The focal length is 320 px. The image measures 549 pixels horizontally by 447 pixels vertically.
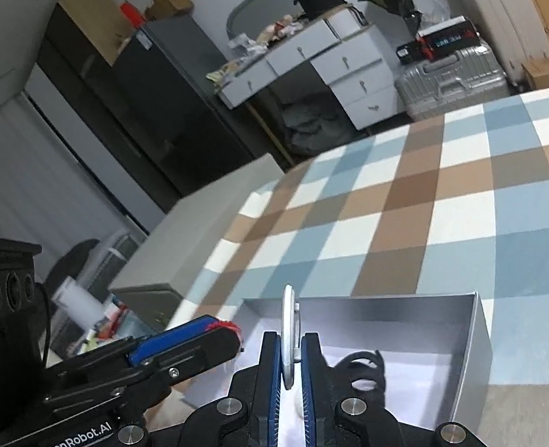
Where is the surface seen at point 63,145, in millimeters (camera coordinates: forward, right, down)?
(2761, -2179, -863)

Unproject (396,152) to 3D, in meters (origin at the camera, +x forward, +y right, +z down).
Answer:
(0.429, 0.172, -0.103)

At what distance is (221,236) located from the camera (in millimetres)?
548

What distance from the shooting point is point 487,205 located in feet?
0.799

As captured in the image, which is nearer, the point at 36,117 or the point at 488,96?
the point at 488,96

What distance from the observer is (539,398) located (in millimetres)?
108

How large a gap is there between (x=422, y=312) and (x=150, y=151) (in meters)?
2.651

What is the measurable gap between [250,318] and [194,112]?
6.440ft

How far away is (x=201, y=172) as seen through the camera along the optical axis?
93.67 inches

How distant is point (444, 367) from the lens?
16.4cm

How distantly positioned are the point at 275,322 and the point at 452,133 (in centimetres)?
33.5

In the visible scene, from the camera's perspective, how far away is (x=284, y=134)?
2086 millimetres

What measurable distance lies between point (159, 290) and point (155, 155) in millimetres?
2203

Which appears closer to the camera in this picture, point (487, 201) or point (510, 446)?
point (510, 446)

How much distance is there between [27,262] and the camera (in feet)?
0.529

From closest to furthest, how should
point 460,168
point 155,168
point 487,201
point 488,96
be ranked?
point 487,201, point 460,168, point 488,96, point 155,168

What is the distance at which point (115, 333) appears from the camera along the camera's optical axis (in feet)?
2.850

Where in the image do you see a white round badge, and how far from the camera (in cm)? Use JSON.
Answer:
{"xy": [289, 328], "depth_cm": 10.7}
